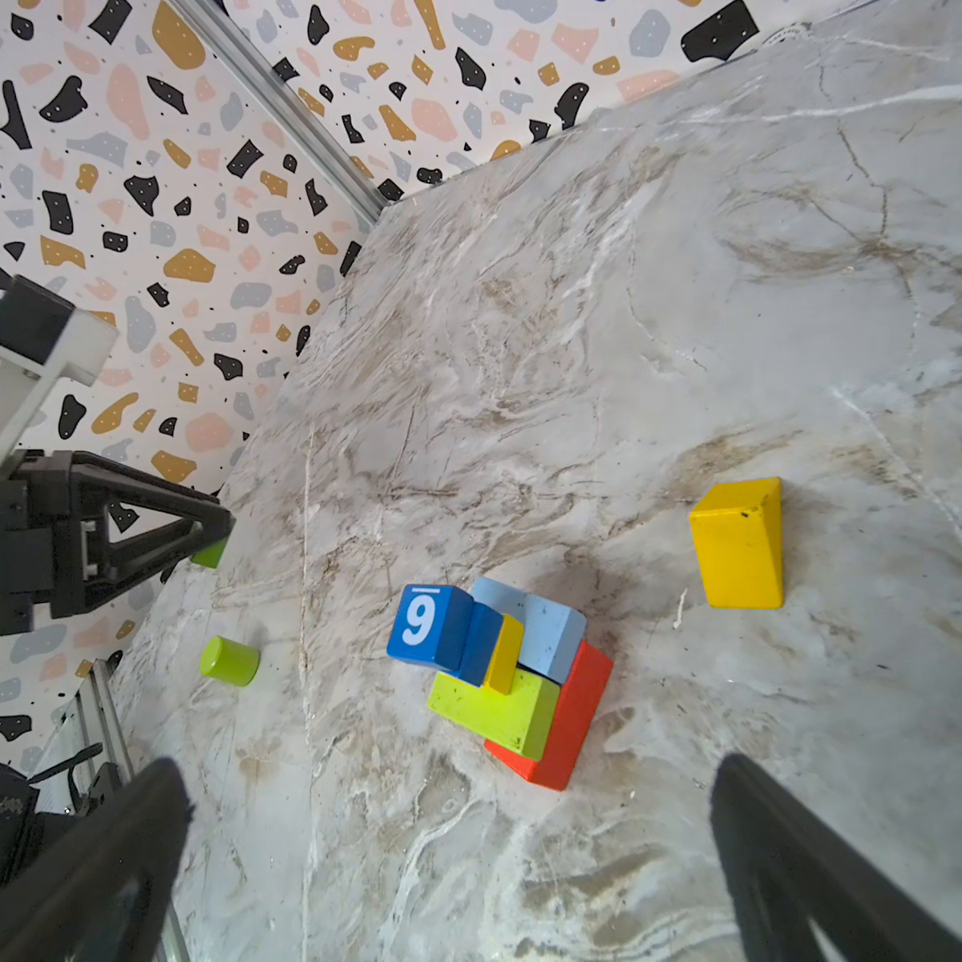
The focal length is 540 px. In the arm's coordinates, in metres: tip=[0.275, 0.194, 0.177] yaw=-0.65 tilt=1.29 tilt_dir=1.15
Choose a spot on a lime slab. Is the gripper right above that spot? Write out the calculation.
Lime slab: at (493, 709)
Spot straight below the gripper: (736, 888)
Offset right in the picture ≈ -0.067 m
Offset up in the picture ≈ 0.061 m
Picture right, in the arm's axes = (cos(yaw), sin(yaw)) = (cos(-0.65), sin(-0.65)) = (0.796, -0.605)
Picture up, in the arm's axes = (-sin(yaw), cos(yaw)) = (0.605, 0.796)
Move = offset right · picture right + offset up · picture up = -0.067 · (0.796, -0.605) + 0.061 · (0.605, 0.796) = (-0.016, 0.089) m
Target = tip + move = (0.275, 0.194) + (-0.016, 0.089) = (0.259, 0.283) m
Distance to move = √((-0.016)² + 0.089²) = 0.090 m
Lined up (within 0.02 m)? 0.090 ≥ 0.02, so no
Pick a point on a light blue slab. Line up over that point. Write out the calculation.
Light blue slab: at (548, 632)
Spot straight below the gripper: (736, 888)
Offset right in the picture ≈ -0.035 m
Offset up in the picture ≈ 0.084 m
Picture right, in the arm's axes = (cos(yaw), sin(yaw)) = (cos(-0.65), sin(-0.65)) = (0.796, -0.605)
Picture up, in the arm's axes = (-sin(yaw), cos(yaw)) = (0.605, 0.796)
Move = offset right · picture right + offset up · picture up = -0.035 · (0.796, -0.605) + 0.084 · (0.605, 0.796) = (0.023, 0.088) m
Target = tip + move = (0.275, 0.194) + (0.023, 0.088) = (0.298, 0.282) m
Distance to move = √(0.023² + 0.088²) = 0.091 m
Lined up to begin with (within 0.02 m)? 0.091 ≥ 0.02, so no
